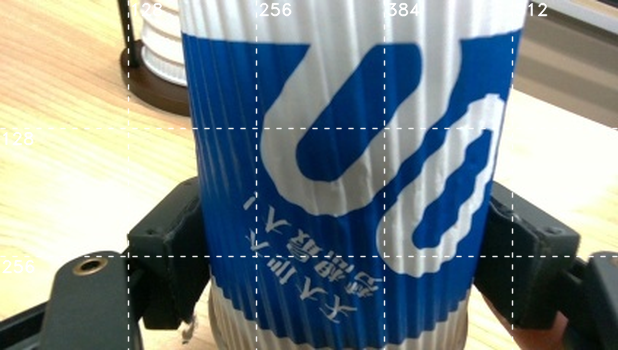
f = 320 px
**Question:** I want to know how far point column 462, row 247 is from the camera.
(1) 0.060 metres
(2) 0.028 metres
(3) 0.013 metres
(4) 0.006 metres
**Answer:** 1

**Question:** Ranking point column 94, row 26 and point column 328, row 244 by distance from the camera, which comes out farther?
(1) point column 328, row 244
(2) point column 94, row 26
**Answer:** 2

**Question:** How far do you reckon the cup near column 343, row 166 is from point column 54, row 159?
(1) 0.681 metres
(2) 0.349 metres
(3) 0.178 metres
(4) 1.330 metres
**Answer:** 3

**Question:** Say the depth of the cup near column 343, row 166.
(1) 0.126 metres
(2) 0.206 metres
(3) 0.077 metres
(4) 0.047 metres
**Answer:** 4

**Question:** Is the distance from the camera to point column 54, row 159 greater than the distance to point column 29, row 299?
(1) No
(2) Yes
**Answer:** 2

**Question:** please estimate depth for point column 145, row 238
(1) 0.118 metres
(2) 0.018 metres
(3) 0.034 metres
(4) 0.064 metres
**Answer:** 4

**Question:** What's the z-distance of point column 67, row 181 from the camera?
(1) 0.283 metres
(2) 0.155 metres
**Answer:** 2

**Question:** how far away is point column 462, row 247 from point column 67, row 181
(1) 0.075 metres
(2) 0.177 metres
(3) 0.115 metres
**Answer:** 2

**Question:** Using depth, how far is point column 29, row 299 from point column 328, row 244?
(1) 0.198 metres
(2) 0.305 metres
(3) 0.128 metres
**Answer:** 3

